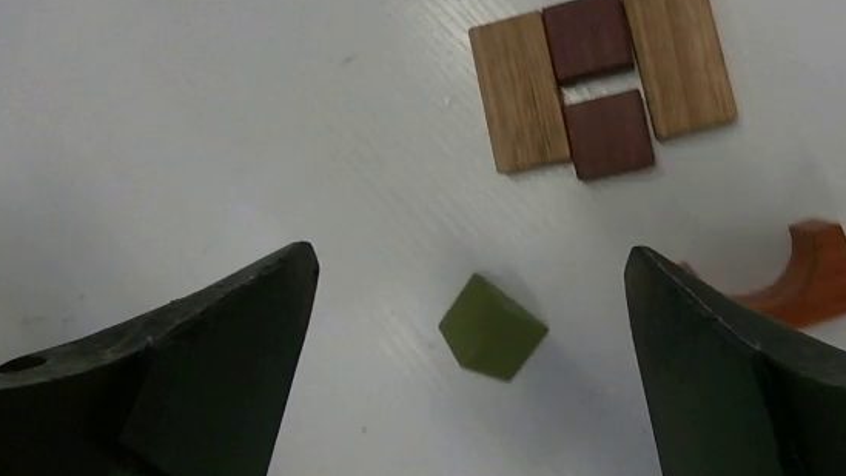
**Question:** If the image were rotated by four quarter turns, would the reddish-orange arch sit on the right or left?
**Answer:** Right.

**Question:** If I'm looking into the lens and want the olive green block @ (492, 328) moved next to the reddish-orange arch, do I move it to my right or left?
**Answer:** Left.

